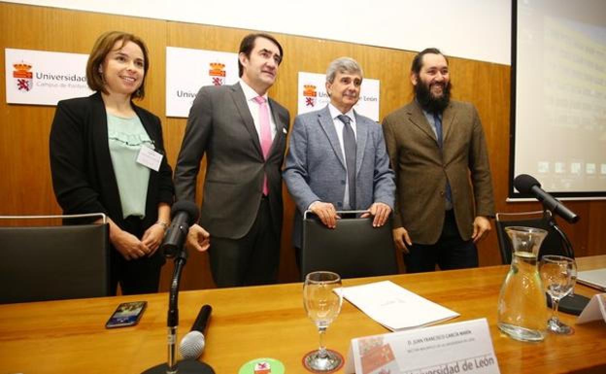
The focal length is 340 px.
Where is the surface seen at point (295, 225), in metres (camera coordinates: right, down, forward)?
(-0.04, 0.24, 2.06)

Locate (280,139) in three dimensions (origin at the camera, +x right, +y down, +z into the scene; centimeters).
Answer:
(-13, -28, 197)

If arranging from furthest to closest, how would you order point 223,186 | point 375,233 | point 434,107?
1. point 434,107
2. point 223,186
3. point 375,233

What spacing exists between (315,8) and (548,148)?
267cm

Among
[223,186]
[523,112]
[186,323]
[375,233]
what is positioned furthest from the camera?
[523,112]

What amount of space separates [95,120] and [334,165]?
1.21 metres

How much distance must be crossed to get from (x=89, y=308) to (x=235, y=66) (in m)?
1.88

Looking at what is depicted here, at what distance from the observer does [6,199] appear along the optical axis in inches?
82.3

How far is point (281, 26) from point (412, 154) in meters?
1.40

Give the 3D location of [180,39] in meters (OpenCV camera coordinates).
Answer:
(-0.83, -1.00, 2.28)

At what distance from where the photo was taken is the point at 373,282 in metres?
1.21

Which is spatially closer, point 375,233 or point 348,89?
point 375,233

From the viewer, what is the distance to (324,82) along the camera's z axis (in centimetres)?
263

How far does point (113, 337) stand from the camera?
817mm

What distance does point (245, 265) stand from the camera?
6.10 ft

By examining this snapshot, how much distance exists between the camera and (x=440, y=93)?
2186mm

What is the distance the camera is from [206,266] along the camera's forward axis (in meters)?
2.40

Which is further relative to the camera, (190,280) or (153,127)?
(190,280)

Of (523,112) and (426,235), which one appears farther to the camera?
(523,112)

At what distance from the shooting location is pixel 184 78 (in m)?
2.30

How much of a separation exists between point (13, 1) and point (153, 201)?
5.37ft

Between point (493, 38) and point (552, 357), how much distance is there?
10.7 feet

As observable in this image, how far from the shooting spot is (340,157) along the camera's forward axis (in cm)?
194
